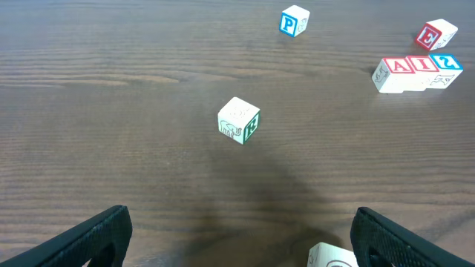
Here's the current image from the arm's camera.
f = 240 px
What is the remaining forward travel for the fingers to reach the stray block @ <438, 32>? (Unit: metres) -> 0.289m.
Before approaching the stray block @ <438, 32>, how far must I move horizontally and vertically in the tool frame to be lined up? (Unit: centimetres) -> The gripper should go 27.5cm right and 5.3cm up.
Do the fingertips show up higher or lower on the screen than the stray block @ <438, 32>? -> In the image, the fingertips appear lower than the stray block @ <438, 32>.
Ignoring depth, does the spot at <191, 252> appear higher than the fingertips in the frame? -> No.
